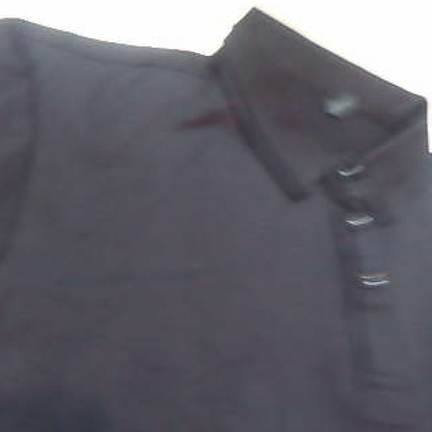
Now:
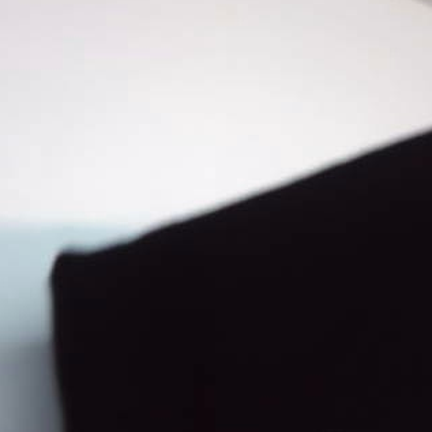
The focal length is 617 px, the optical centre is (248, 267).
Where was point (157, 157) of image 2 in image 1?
out of view
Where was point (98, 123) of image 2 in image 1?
out of view
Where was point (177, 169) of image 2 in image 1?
out of view
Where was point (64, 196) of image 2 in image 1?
out of view
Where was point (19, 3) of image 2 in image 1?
out of view
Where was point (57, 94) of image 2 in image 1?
out of view
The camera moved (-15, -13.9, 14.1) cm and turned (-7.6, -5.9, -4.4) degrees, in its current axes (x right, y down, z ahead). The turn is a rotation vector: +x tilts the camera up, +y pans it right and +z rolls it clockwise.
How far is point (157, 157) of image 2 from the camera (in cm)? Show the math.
Match in image 1: out of view, so can't triangulate
Depth ≈ 12.8 cm
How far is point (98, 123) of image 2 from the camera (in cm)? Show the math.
Match in image 1: out of view, so can't triangulate
Depth ≈ 12.4 cm
